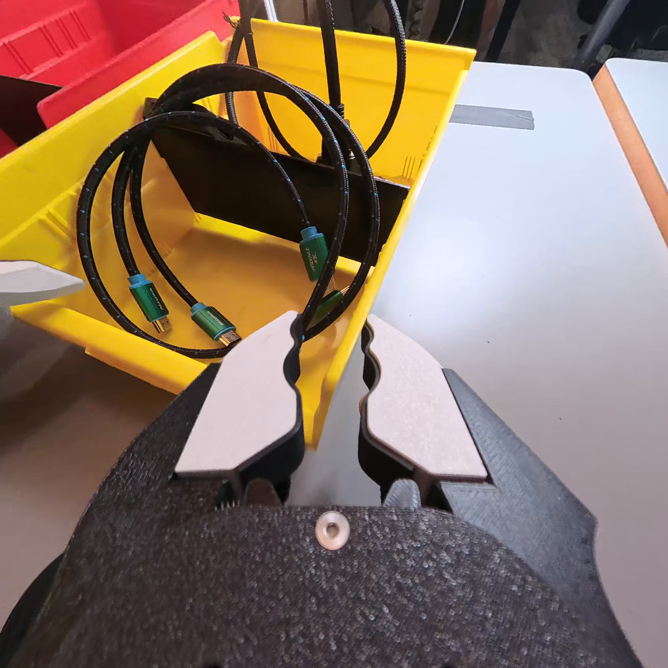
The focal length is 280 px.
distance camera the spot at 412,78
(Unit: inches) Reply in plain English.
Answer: The camera sees the spot at 412,78 at a depth of 9.0 inches.
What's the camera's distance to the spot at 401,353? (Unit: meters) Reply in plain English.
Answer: Looking through the camera, the spot at 401,353 is about 0.100 meters away.
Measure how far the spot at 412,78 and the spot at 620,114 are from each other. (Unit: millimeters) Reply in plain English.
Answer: The spot at 620,114 lies at a distance from the spot at 412,78 of about 318 millimeters.
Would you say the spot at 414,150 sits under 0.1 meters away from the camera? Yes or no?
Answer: No
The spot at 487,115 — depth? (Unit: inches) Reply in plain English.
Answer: Looking through the camera, the spot at 487,115 is about 14.2 inches away.
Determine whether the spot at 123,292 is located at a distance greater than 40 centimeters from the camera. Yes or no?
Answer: No
